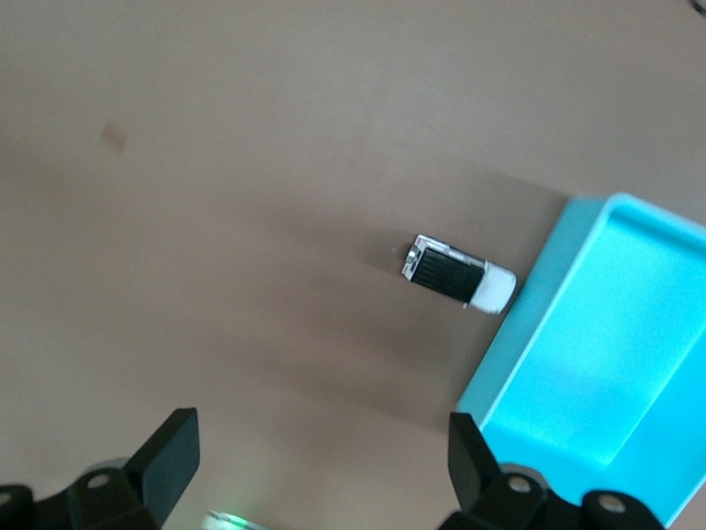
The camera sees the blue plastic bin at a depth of 527 millimetres.
